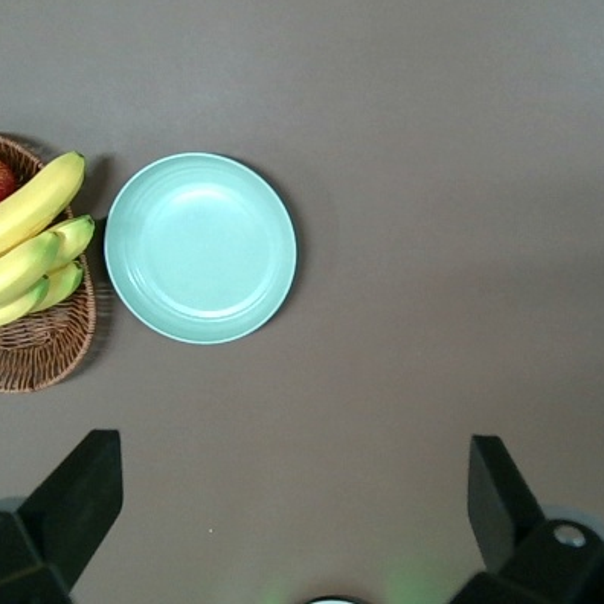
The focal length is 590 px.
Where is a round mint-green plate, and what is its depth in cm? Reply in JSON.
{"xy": [200, 244], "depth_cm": 62.2}
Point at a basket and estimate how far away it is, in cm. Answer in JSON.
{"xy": [25, 356], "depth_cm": 64.4}
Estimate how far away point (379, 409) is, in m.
0.650
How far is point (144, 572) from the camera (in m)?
0.704
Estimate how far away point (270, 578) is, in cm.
69.6
